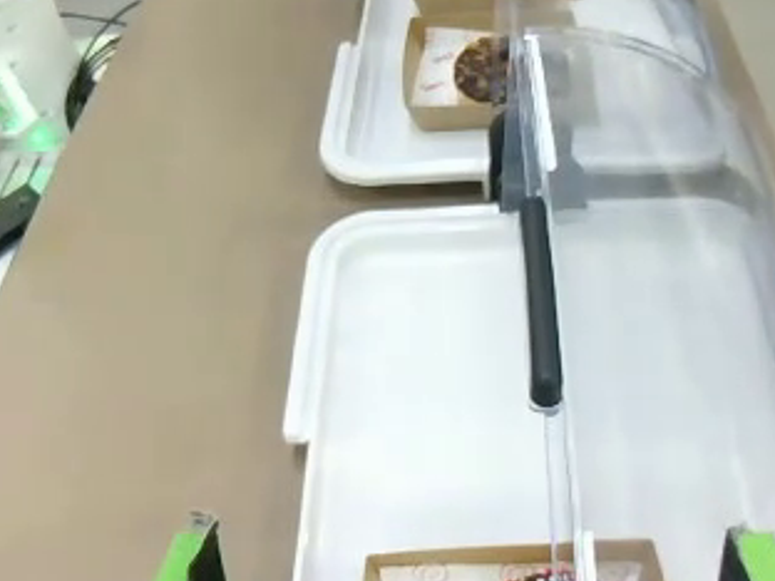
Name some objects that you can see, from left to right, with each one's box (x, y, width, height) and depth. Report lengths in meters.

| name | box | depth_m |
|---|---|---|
| cardboard donut box | [402, 5, 172, 127] | 0.675 |
| chocolate sprinkle donut | [455, 35, 54, 69] | 0.701 |

